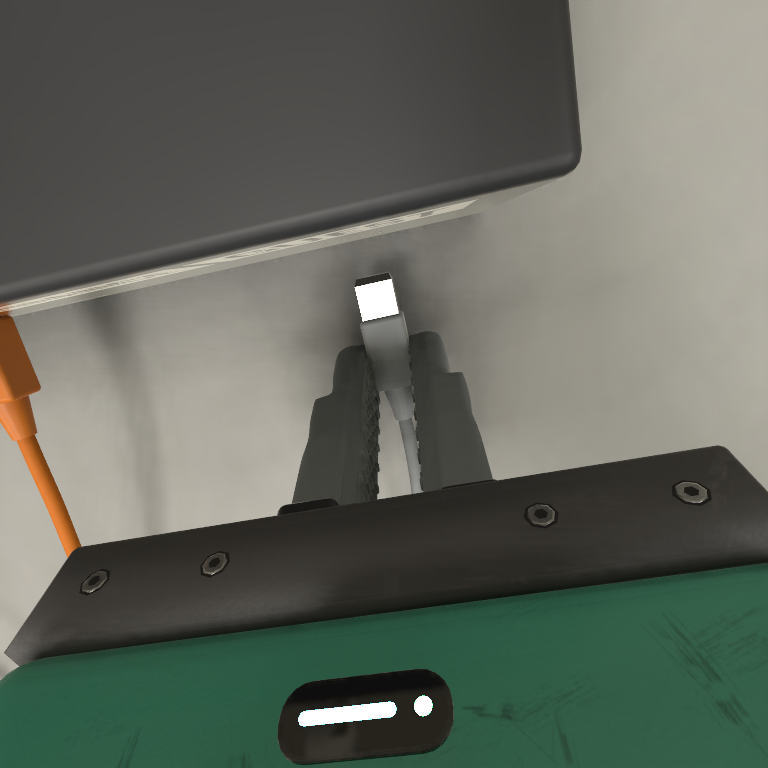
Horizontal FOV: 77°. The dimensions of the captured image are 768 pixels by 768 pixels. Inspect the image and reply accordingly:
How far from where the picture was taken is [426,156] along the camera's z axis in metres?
0.069

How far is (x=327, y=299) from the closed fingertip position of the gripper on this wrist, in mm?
35

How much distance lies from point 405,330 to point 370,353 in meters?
0.013

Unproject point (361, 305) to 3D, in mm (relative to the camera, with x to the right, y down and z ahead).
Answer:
(-7, -25, 152)

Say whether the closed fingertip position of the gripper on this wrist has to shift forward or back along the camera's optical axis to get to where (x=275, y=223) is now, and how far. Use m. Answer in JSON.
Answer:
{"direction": "back", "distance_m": 0.092}

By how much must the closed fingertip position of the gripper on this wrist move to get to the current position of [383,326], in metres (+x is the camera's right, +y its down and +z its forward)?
(-0.003, -0.011, -0.013)

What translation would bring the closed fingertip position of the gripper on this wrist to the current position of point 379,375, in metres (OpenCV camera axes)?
(-0.005, 0.004, -0.008)

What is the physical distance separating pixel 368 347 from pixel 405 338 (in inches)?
0.48

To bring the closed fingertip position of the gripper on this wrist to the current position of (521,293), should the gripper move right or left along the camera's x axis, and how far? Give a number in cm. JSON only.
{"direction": "right", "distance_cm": 4.6}

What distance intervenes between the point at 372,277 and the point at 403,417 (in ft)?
0.156

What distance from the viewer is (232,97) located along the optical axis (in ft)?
0.223

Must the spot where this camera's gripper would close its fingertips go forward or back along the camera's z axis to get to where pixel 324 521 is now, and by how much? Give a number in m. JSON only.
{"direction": "back", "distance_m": 0.087}

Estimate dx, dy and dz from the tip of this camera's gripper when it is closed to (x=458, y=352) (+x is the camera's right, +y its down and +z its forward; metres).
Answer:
(0.024, -0.005, 0.013)

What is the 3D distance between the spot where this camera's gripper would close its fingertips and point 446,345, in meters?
0.025

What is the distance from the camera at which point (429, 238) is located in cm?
16.7

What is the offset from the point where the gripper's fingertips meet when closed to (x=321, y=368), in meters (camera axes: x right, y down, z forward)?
(-0.027, 0.001, 0.018)

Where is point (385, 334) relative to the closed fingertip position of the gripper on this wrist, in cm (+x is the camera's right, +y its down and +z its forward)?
(-0.3, -0.9, -1.2)

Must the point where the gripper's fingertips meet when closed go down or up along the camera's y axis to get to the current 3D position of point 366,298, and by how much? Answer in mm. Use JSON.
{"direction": "up", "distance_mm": 20}

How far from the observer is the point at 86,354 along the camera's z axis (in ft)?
0.612

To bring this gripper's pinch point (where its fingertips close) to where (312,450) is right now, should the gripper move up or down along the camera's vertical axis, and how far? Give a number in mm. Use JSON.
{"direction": "down", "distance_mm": 23}
